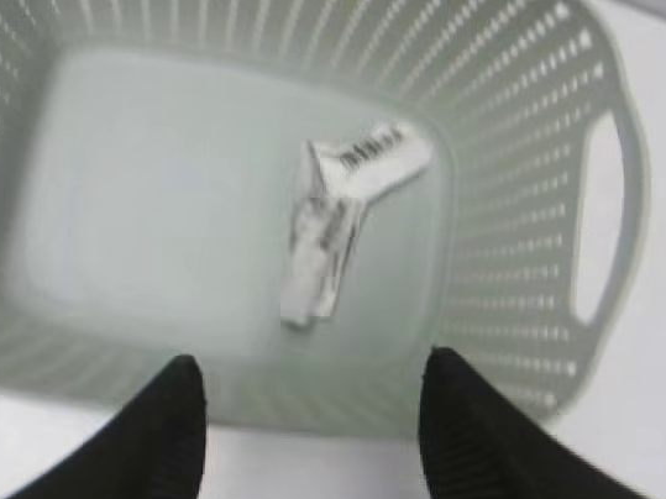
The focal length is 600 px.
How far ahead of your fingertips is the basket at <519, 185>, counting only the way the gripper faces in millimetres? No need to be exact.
107 millimeters ahead.
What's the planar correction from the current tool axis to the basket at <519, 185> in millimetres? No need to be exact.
Shift 74 millimeters right and 12 millimeters up.
